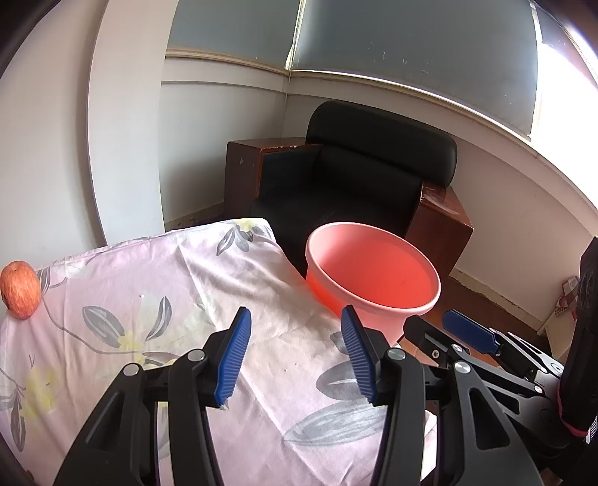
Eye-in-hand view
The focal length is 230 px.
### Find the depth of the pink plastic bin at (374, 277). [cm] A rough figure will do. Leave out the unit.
45

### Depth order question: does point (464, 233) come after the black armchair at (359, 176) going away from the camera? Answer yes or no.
No.

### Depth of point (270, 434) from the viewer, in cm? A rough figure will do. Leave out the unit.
15

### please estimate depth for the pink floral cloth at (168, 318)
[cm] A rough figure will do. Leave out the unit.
23

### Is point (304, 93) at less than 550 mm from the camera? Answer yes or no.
No.

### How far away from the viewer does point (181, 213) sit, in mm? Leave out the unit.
1177

